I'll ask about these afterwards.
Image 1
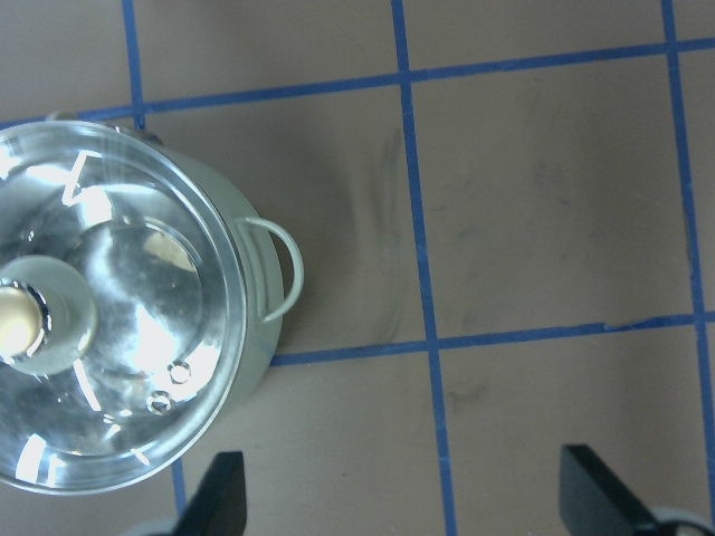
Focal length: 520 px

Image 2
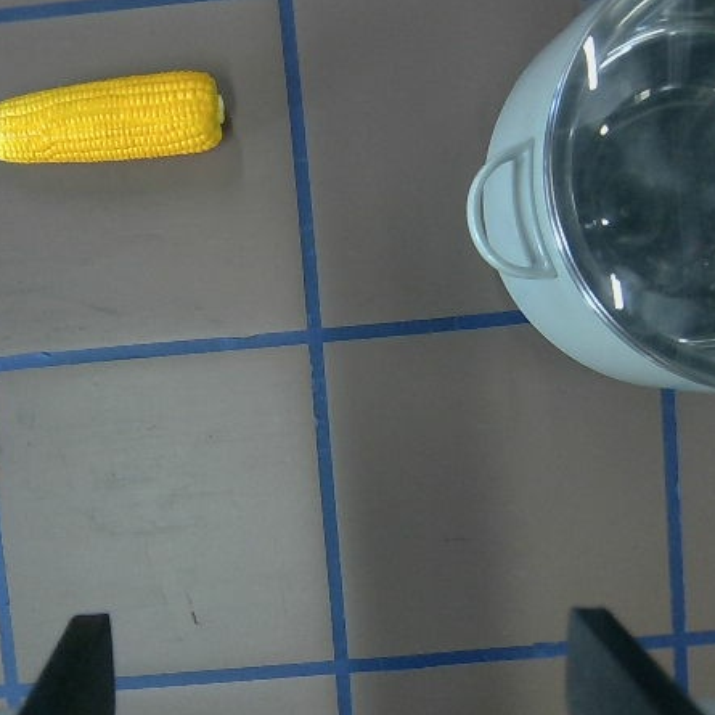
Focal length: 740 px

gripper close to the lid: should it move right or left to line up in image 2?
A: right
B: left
A
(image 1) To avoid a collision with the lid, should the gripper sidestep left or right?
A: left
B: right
B
